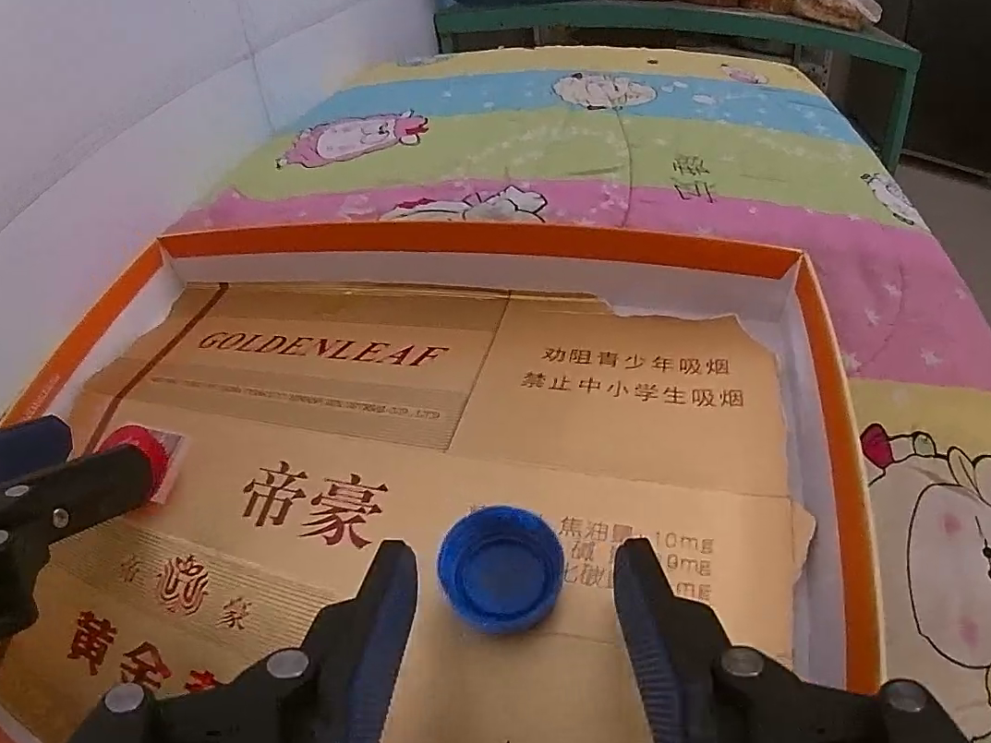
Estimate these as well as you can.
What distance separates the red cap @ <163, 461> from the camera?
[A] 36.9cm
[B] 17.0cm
B
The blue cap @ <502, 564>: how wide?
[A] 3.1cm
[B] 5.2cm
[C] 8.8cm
A
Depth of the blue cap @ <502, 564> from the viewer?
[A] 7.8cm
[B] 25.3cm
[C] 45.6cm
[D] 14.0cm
D
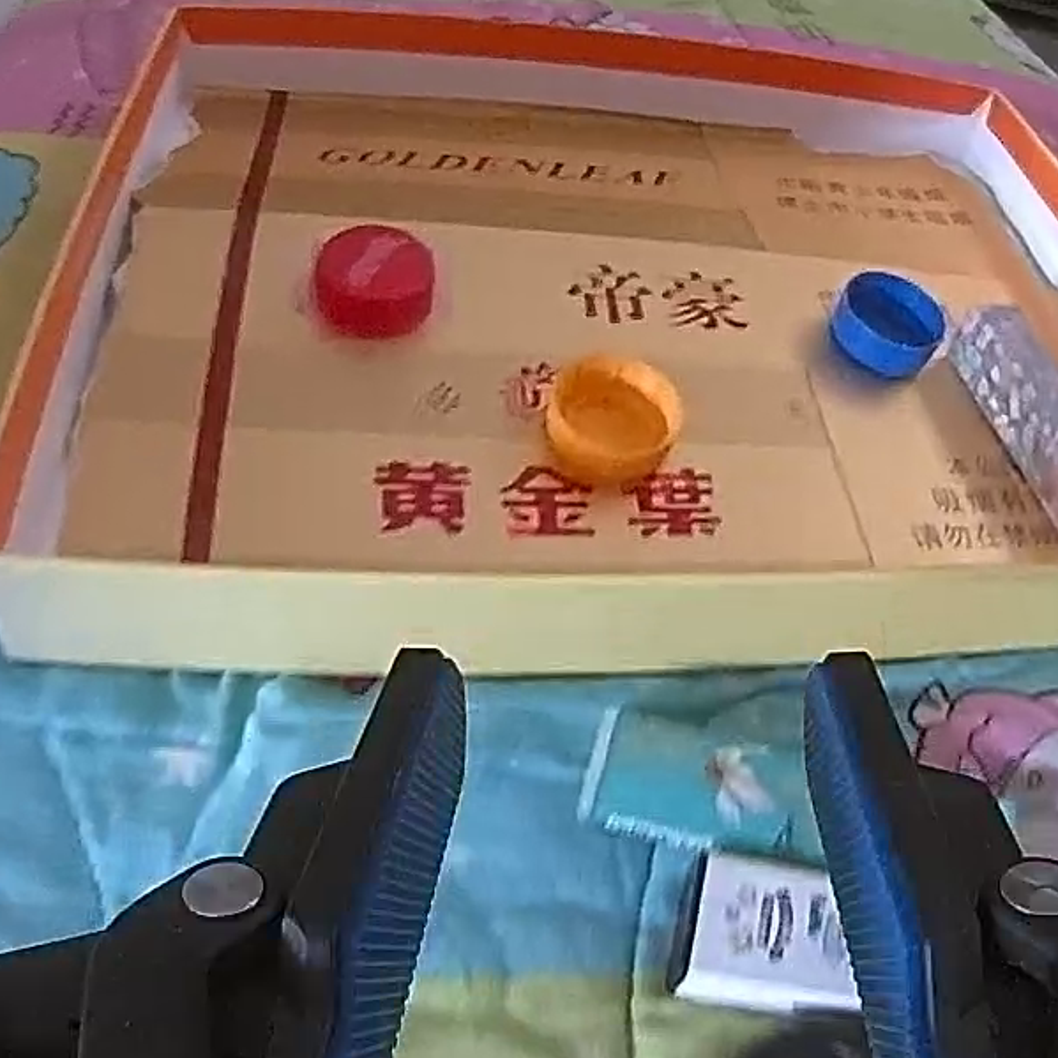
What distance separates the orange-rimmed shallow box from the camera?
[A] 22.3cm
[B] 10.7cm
A
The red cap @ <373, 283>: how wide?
2.9cm.
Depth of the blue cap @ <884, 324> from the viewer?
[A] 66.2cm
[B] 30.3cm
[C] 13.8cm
B
